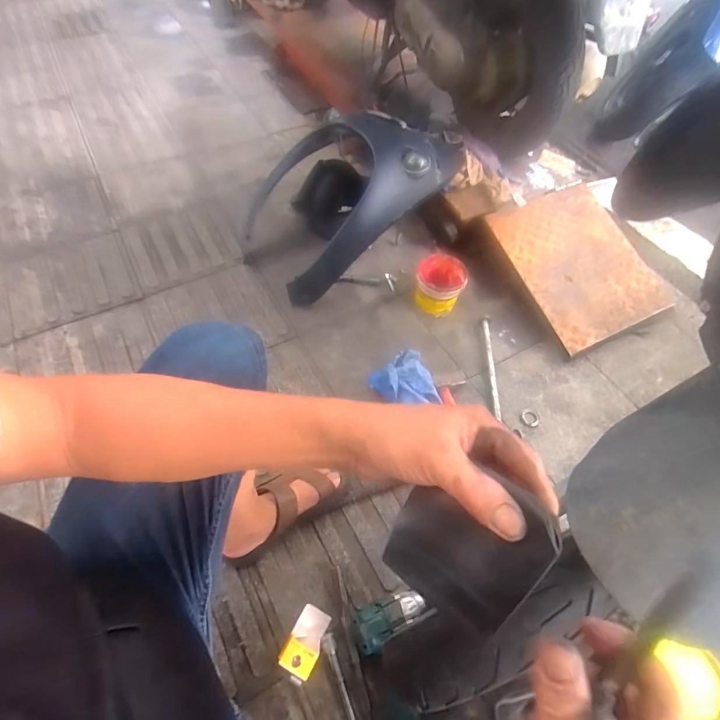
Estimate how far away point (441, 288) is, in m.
1.020
